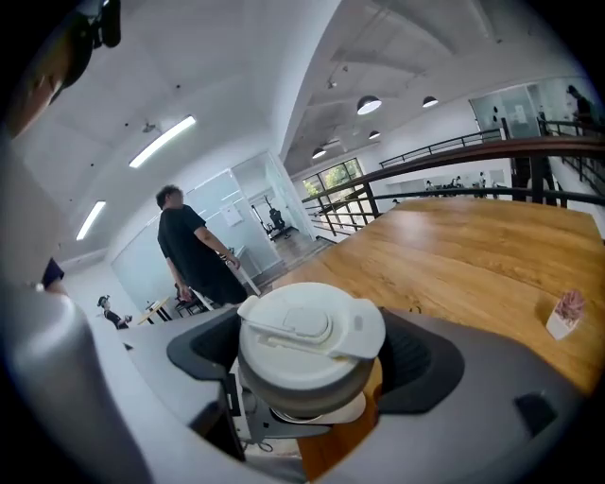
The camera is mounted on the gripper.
[request] How much is the distance from the spot at pixel (427, 163) to the spot at pixel (290, 249), in feet? A rough figure will do.
[reply] 11
[request] Which one is less deep in the scene, the spot at pixel (290, 249) or the spot at pixel (338, 164)?
[reply] spot at pixel (290, 249)
[request] If I'm looking through this camera, how far away is the spot at pixel (189, 185), in feet? A rough figure will do.
[reply] 8
[request] What depth does the camera see the spot at pixel (383, 122) at, in feet? A rough figure will do.
[reply] 13
[request] depth check: the spot at pixel (229, 120) vs the spot at pixel (354, 263), which is farther
[reply] spot at pixel (229, 120)
[request] Let me know the depth of the spot at pixel (427, 163). Report lengths in feet. A rough figure will do.
[reply] 2
[request] Find the distance between the spot at pixel (189, 185) and the spot at pixel (383, 122). Report lengths in feet. A rough figure will do.
[reply] 22
